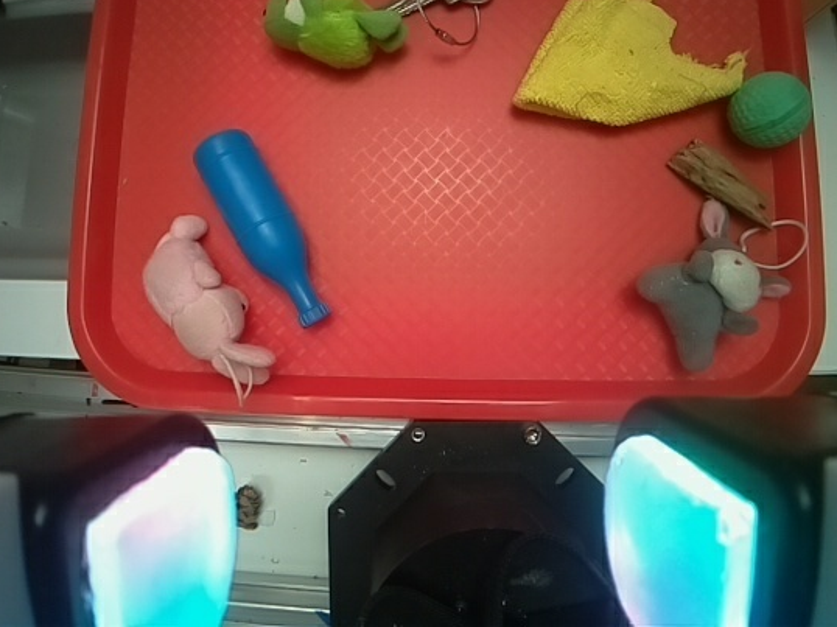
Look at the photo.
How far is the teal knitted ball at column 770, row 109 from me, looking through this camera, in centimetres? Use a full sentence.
The depth of the teal knitted ball at column 770, row 109 is 25.5 centimetres.
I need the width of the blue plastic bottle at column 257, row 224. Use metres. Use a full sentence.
The physical width of the blue plastic bottle at column 257, row 224 comes out to 0.033 metres.
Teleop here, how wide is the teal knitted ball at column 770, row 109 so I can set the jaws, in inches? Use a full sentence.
The real width of the teal knitted ball at column 770, row 109 is roughly 1.7 inches.
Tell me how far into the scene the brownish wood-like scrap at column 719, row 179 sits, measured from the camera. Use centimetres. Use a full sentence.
Measured from the camera, the brownish wood-like scrap at column 719, row 179 is 27.6 centimetres away.
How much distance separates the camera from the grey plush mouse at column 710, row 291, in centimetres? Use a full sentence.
The estimated depth of the grey plush mouse at column 710, row 291 from the camera is 26.0 centimetres.
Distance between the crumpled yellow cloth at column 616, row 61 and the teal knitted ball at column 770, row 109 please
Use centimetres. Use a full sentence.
The straight-line distance between the crumpled yellow cloth at column 616, row 61 and the teal knitted ball at column 770, row 109 is 8.3 centimetres.
